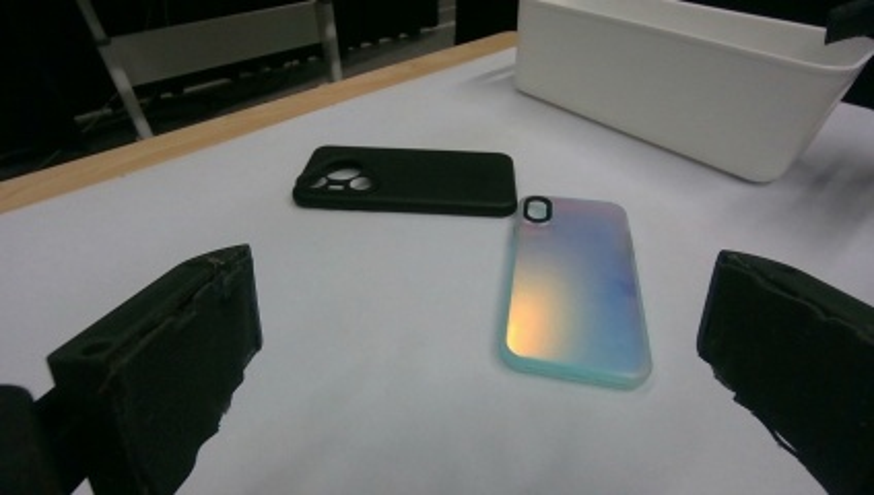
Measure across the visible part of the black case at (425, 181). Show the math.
Physical span ≈ 16.0 cm
Endpoints: (300, 176), (514, 185)
Apparent span = √((514 − 300)² + (185 − 176)²) = 214 px
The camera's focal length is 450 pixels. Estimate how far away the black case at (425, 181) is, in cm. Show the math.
Distance = focal length × physical span ÷ apparent span = 450 × 16.0 ÷ 214 = 33.6 cm
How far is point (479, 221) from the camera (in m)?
0.317
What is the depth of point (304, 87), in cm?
200.2
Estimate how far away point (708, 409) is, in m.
0.211
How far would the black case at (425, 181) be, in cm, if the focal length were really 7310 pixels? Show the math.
Distance = focal length × physical span ÷ apparent span = 7310 × 16.0 ÷ 214 = 546.5 cm
